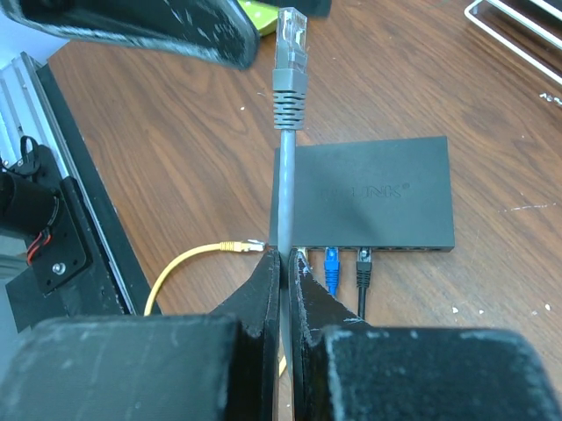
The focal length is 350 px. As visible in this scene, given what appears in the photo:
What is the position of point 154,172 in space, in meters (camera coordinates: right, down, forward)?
(-0.158, -0.052, 0.410)

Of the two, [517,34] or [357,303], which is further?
[517,34]

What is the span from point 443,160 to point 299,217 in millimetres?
135

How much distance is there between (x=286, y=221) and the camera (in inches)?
5.53

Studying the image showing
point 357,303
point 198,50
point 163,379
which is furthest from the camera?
point 357,303

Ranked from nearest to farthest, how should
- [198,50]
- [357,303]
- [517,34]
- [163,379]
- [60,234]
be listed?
[163,379], [198,50], [357,303], [517,34], [60,234]

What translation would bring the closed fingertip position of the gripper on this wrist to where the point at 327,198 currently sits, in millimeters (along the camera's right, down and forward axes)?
(37, -34, 166)

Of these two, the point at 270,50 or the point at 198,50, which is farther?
the point at 270,50

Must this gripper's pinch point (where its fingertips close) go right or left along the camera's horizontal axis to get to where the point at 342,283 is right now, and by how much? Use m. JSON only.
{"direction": "right", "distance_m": 0.051}

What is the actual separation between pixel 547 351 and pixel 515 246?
0.270ft

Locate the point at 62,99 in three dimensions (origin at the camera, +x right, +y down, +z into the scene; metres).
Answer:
(-0.327, -0.169, 0.495)

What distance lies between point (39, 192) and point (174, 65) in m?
0.226

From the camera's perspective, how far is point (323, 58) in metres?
0.388

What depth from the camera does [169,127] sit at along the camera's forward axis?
423 millimetres

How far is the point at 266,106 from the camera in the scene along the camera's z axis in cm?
39.2

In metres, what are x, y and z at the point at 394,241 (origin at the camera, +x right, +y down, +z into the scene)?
(0.089, 0.022, 0.289)

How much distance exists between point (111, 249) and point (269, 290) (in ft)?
1.182

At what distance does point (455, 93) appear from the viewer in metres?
0.335

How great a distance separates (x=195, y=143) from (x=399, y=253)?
0.846 feet

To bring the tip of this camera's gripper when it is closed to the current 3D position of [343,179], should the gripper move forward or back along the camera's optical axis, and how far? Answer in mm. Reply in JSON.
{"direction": "forward", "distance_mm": 167}

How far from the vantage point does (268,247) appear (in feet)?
1.128

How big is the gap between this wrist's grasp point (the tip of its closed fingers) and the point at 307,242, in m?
0.161

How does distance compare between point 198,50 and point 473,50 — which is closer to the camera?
point 198,50

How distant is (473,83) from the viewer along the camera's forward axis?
1.092 ft

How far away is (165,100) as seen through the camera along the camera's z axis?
43.7 centimetres

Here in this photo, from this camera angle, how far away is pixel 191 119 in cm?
41.6

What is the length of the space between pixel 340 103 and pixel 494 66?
152 mm
